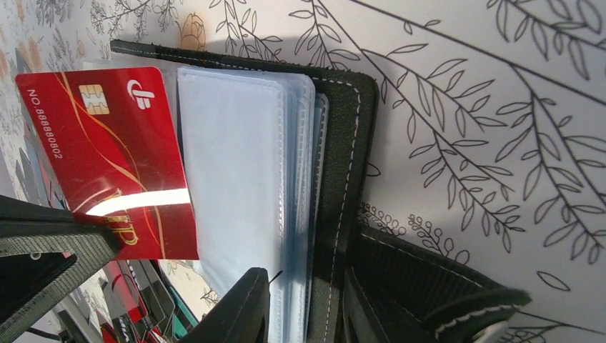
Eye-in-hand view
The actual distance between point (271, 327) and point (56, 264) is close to 11.4 cm.
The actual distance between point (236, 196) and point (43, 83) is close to 8.0 cm.
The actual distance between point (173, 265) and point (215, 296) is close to 4.2 cm.
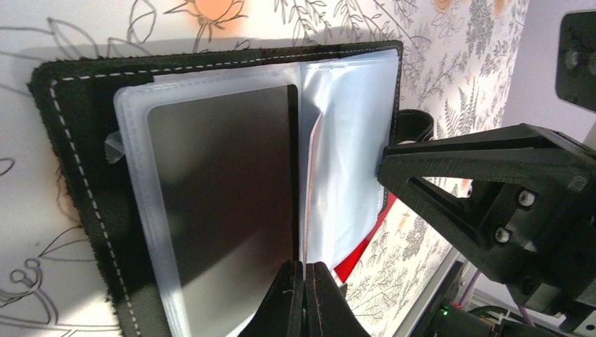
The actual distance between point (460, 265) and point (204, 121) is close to 46.5 cm.
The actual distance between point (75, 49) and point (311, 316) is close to 7.7 cm.
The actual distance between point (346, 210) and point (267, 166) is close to 5.7 cm.
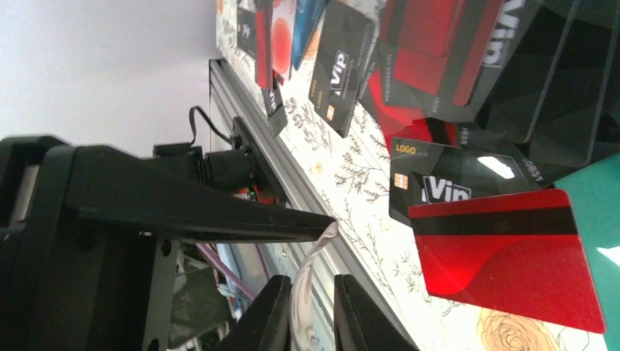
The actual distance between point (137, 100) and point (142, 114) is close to 3.1 cm.
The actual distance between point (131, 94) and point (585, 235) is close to 68.5 cm.
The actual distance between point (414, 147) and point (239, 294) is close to 54.7 cm.
